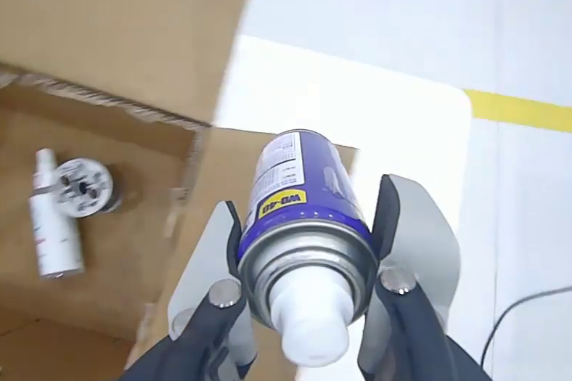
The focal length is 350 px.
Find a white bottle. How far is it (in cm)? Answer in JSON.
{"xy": [58, 248], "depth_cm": 36.9}
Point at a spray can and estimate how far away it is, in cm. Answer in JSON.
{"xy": [310, 261], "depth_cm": 9.2}
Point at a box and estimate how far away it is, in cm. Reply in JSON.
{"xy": [19, 27], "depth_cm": 25.2}
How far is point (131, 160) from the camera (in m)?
0.408
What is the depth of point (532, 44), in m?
1.233
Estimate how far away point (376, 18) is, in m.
1.137
